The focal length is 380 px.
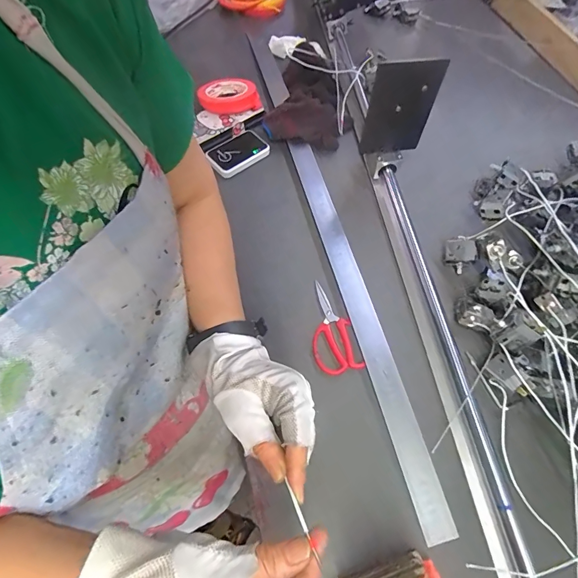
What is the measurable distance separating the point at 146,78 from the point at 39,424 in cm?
22.1

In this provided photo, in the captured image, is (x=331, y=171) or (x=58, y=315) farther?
(x=331, y=171)

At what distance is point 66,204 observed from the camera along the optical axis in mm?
203

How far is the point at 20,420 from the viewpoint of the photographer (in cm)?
20.3

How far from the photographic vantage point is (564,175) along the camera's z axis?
60.6cm

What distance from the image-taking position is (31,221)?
19.1 cm

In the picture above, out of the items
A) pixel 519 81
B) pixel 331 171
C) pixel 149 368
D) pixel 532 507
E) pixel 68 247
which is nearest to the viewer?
pixel 68 247

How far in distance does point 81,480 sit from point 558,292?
0.523 metres

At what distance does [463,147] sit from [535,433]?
0.542m

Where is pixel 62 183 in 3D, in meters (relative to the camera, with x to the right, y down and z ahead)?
(-0.120, -0.056, 0.200)

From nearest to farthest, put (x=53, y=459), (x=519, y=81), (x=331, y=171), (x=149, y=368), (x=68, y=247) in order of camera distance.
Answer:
1. (x=68, y=247)
2. (x=53, y=459)
3. (x=149, y=368)
4. (x=331, y=171)
5. (x=519, y=81)

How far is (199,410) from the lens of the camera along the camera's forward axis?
404 mm

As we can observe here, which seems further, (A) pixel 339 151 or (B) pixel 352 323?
(A) pixel 339 151

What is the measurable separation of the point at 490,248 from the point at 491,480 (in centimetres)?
28.6

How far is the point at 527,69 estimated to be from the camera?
2.792ft

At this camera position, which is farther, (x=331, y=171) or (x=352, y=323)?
(x=331, y=171)

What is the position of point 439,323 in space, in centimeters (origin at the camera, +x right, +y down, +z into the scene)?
(20.3, 4.7, 50.7)

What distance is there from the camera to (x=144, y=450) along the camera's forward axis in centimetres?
36.3

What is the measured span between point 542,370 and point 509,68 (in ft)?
2.355

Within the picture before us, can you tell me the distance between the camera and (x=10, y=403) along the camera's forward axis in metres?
0.196

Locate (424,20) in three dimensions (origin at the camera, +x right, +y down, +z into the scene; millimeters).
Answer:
(327, -647, 906)

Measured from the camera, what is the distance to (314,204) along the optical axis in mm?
622

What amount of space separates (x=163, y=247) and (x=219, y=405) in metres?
0.128
